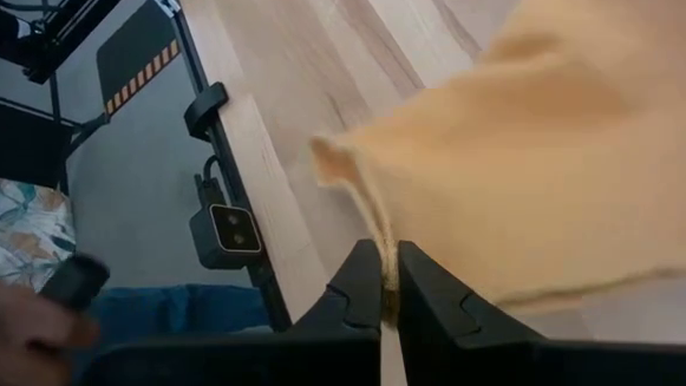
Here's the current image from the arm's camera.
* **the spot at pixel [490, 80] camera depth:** 236 millimetres
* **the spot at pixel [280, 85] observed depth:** 362 millimetres
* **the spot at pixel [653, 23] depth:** 213 millimetres
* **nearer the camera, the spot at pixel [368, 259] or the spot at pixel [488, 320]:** the spot at pixel [488, 320]
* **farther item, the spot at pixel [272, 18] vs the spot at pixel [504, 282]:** the spot at pixel [272, 18]
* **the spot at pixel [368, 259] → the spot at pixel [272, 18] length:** 361 millimetres
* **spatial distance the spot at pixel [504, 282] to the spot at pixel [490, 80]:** 124 millimetres
